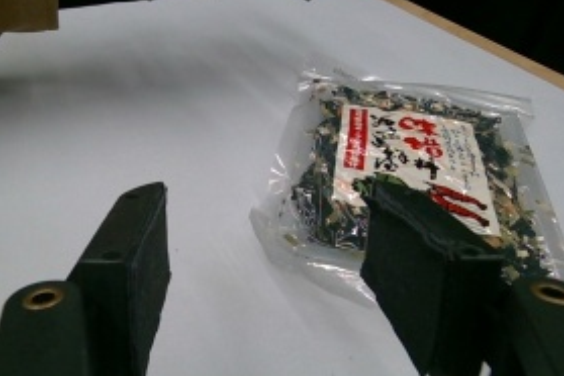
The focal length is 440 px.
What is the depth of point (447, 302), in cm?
7.0
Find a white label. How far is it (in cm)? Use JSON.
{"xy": [411, 146], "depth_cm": 31.1}
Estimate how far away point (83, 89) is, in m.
0.382
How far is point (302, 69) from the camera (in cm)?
42.5
